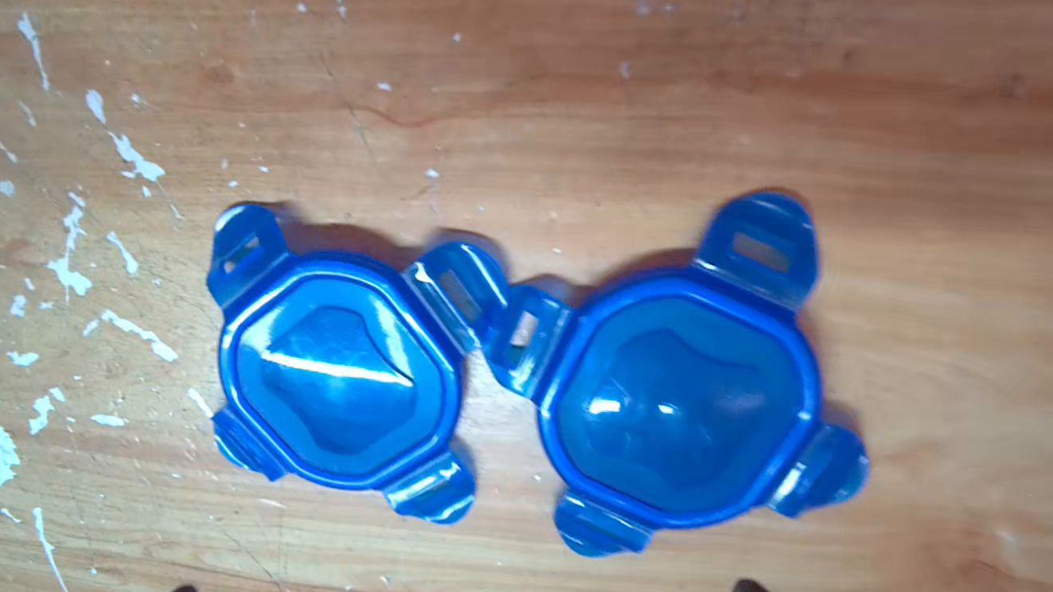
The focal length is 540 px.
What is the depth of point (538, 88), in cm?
15.2
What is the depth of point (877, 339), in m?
0.16
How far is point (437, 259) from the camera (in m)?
0.17
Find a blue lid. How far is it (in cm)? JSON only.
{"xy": [672, 387], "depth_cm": 16.8}
